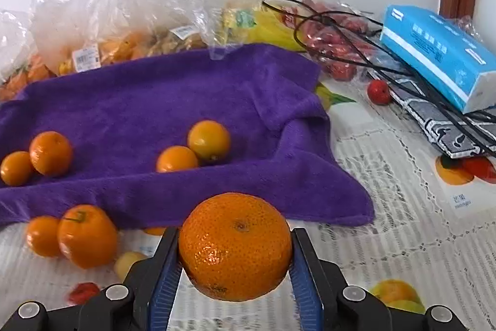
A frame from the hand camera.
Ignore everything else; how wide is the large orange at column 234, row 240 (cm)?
Maybe 3.9 cm.
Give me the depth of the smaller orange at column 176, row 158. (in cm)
The depth is 21.5 cm.
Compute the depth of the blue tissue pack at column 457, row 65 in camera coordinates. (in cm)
Close to 23.5 cm.
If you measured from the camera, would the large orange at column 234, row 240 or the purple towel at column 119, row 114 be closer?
The nearer one is the large orange.
